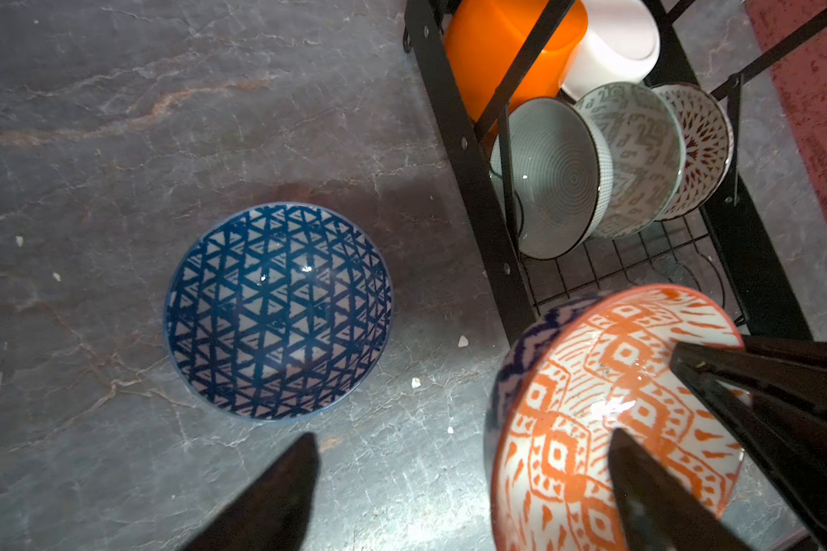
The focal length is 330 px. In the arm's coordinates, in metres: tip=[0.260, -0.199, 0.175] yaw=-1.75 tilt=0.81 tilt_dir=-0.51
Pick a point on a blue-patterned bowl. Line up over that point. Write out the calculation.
Blue-patterned bowl: pixel (277, 310)
Where the gripper would land: (386, 398)
Offset right in the image ≈ -0.078 m
Offset up in the image ≈ 0.057 m
Image right, in the arm's axes = (cos(yaw), sin(yaw)) = (cos(-1.75), sin(-1.75)) = (-0.178, -0.984)
Image up, in the arm's axes = (-sin(yaw), cos(yaw)) = (0.984, -0.178)
Move = offset right × image right + offset up × image up = -0.078 × (-0.178, -0.984) + 0.057 × (0.984, -0.178) = (0.070, 0.067) m
New position = tip + move = (0.260, -0.199) + (0.070, 0.067) = (0.330, -0.132) m
Distance to move = √(0.070² + 0.067²) = 0.097 m
Lined up before moving (within 0.02 m)? 0.097 ≥ 0.02, so no
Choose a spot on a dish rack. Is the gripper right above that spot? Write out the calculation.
Dish rack: pixel (469, 165)
Where the gripper would land: (386, 398)
Offset right in the image ≈ 0.045 m
Offset up in the image ≈ 0.160 m
Image right, in the arm's axes = (cos(yaw), sin(yaw)) = (cos(-1.75), sin(-1.75)) = (-0.178, -0.984)
Image up, in the arm's axes = (-sin(yaw), cos(yaw)) = (0.984, -0.178)
Move = offset right × image right + offset up × image up = 0.045 × (-0.178, -0.984) + 0.160 × (0.984, -0.178) = (0.149, -0.073) m
New position = tip + move = (0.260, -0.199) + (0.149, -0.073) = (0.409, -0.272) m
Distance to move = √(0.149² + (-0.073)²) = 0.166 m
Lined up (within 0.02 m)? 0.166 ≥ 0.02, so no
